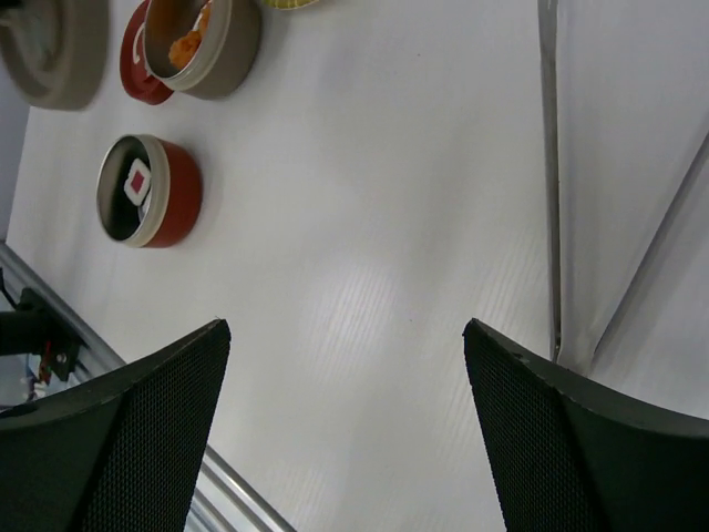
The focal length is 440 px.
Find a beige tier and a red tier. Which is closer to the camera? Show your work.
Beige tier: pixel (233, 45), depth ≈ 38.1 cm
Red tier: pixel (183, 206), depth ≈ 42.8 cm
Compare the depths: 38.1 < 42.8
Answer: beige tier
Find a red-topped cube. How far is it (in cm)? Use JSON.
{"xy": [137, 178], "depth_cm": 45.6}
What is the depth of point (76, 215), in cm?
61.1
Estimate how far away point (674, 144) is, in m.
0.222
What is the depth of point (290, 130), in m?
0.378
